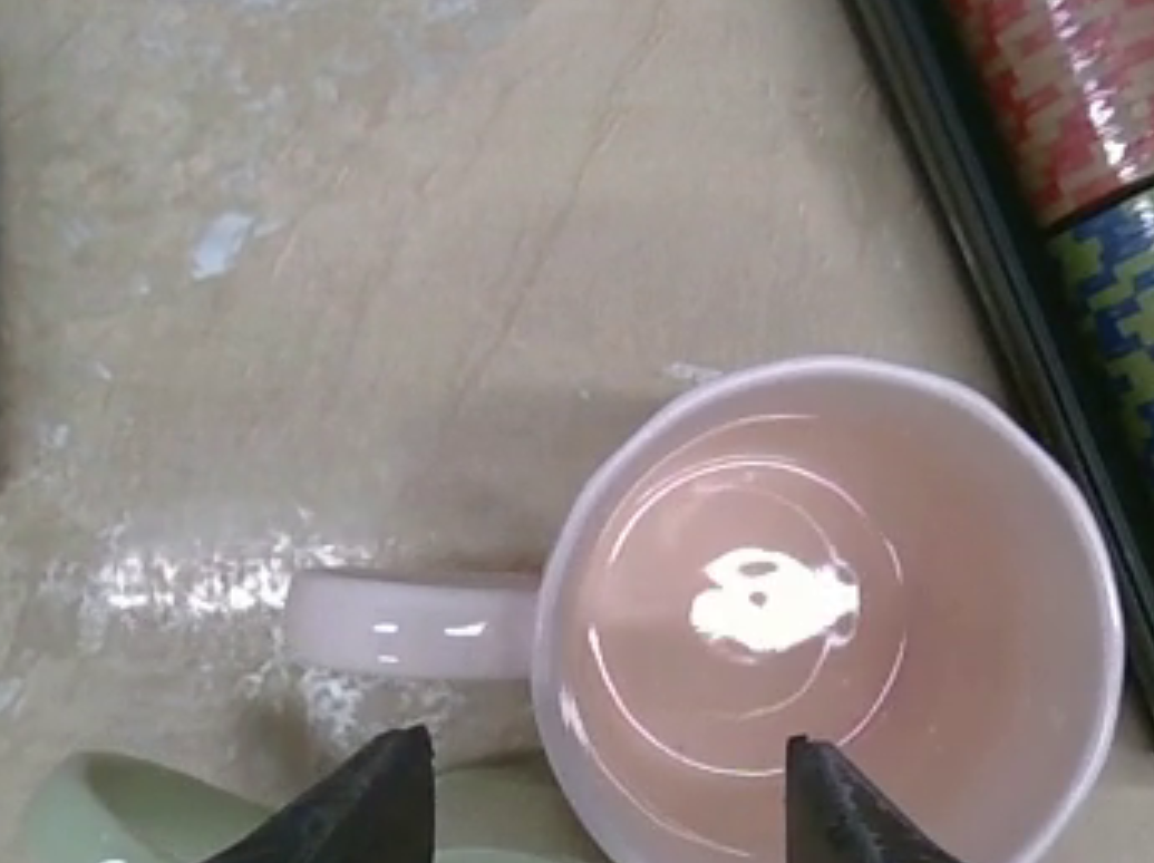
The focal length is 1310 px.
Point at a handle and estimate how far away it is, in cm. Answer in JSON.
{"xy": [466, 630], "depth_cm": 19.6}
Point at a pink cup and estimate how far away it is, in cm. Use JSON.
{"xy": [831, 550], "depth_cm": 27.8}
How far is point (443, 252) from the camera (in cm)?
27.3
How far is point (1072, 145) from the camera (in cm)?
24.2
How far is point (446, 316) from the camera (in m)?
0.273
